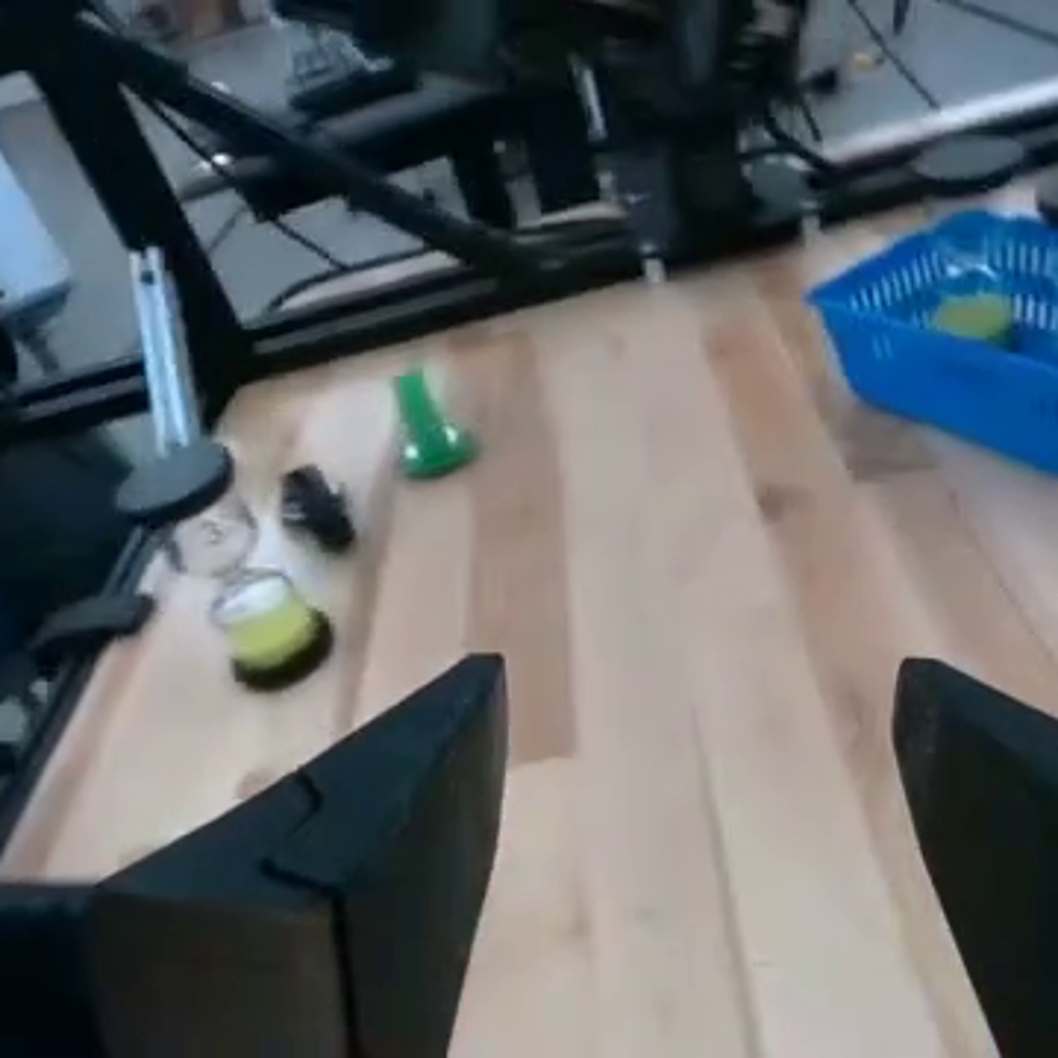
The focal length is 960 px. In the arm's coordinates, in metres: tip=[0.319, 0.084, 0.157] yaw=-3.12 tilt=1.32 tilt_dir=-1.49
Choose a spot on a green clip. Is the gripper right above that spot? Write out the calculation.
Green clip: at (430, 430)
Where the gripper would land: below the picture
Offset right in the picture: about -0.147 m
Offset up in the picture: about 0.372 m
Picture right, in the arm's axes = (cos(yaw), sin(yaw)) = (cos(-3.12), sin(-3.12)) = (-1.000, -0.022)
Picture up, in the arm's axes = (-sin(yaw), cos(yaw)) = (0.022, -1.000)
Move = offset right * picture right + offset up * picture up = -0.147 * (-1.000, -0.022) + 0.372 * (0.022, -1.000) = (0.155, -0.369) m
Goal = tip + move = (0.319, 0.084) + (0.155, -0.369) = (0.474, -0.285) m
Distance to move = sqrt(0.155^2 + (-0.369)^2) = 0.400 m
Lined up (within 0.02 m)? 0.400 >= 0.02, so no
